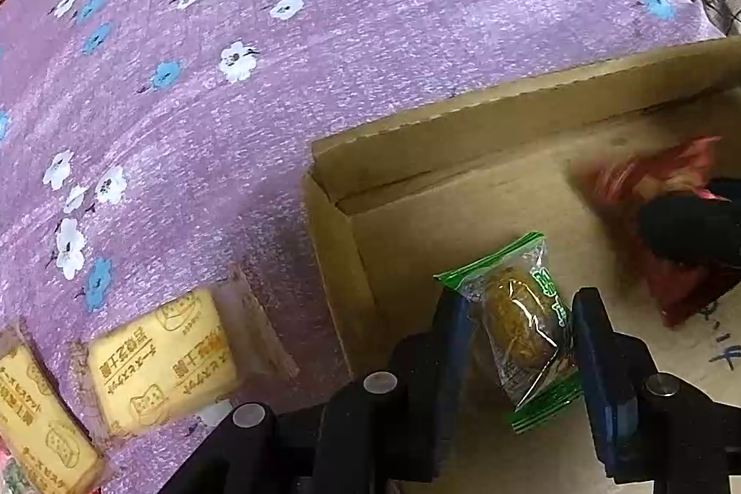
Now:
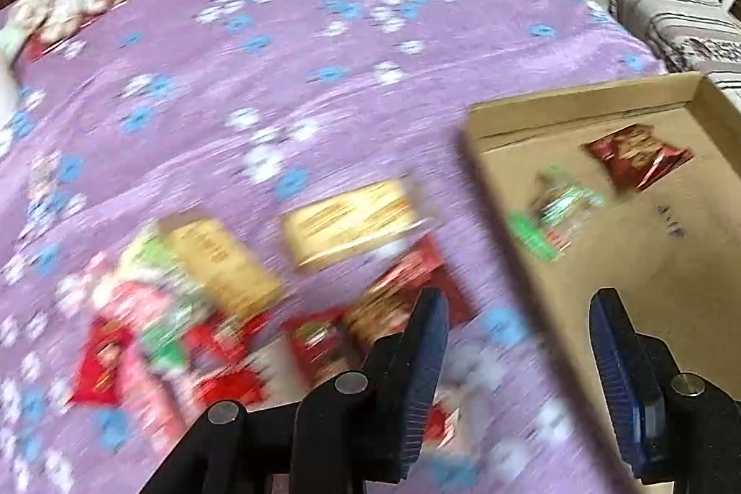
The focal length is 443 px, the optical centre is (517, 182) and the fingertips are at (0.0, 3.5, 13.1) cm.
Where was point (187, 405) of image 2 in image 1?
out of view
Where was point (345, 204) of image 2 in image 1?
[146, 337]
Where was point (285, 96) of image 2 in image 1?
[107, 124]
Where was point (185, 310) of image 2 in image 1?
[13, 487]
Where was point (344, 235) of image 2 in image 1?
[152, 394]
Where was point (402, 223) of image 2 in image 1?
[222, 379]
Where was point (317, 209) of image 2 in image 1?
[117, 342]
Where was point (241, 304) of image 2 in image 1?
[58, 491]
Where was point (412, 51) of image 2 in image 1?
[287, 14]
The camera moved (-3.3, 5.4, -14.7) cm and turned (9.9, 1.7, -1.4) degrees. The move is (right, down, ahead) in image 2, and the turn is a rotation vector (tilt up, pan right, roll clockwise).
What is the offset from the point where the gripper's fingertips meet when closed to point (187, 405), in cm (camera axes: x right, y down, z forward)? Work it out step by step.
Same point in image 1: out of view, so can't triangulate
Estimated depth: about 14.5 cm
Right of the camera: about -15.6 cm
Down from the camera: about 10.5 cm
From the fingertips = (right, down, depth) - fingertips = (-15.6, 10.5, 14.5) - (0.0, 3.5, 13.1) = (-15.6, 7.0, 1.4) cm
Between the fingers? no
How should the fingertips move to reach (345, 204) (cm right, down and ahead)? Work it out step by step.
Same point in image 1: (146, 337)
Lens distortion: too large to triangulate
Estimated depth: about 23.7 cm
Right of the camera: about -9.7 cm
Down from the camera: about 1.2 cm
From the fingertips = (right, down, depth) - fingertips = (-9.7, 1.2, 23.7) - (0.0, 3.5, 13.1) = (-9.7, -2.3, 10.6) cm
Between the fingers? no
